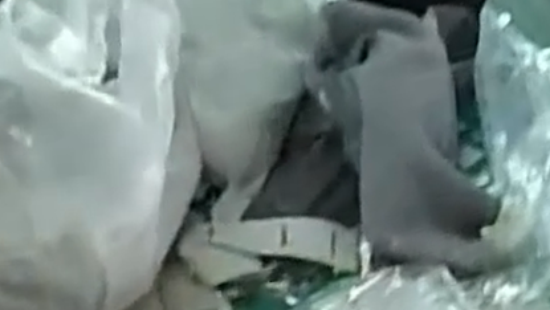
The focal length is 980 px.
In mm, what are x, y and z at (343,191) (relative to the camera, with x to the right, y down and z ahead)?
(40, 21, 561)

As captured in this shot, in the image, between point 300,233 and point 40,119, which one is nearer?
point 40,119

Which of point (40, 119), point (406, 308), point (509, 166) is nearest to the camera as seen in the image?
point (40, 119)

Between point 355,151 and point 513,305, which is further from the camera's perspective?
point 355,151

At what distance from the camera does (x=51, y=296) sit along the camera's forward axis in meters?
0.456

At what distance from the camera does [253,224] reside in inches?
21.28

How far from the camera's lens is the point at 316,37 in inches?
23.40

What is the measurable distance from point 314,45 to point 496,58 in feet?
0.401

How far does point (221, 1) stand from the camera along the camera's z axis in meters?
0.606

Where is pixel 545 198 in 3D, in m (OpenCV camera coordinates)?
(0.157, 0.025, 0.563)

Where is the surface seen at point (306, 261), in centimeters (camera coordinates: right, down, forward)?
(1.7, 5.8, 53.2)

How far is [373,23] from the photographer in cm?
61.7

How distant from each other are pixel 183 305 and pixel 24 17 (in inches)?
6.33

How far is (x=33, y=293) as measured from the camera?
0.454 m

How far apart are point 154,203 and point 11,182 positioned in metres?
0.065

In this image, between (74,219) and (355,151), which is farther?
(355,151)

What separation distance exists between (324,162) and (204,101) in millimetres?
80

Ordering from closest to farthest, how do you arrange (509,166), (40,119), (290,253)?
1. (40,119)
2. (290,253)
3. (509,166)

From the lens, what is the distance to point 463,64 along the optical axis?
66.5cm

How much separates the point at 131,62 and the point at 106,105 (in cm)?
6.3

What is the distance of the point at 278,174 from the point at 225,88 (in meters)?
0.064

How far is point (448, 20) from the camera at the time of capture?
66.7 centimetres

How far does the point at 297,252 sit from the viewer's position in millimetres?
534
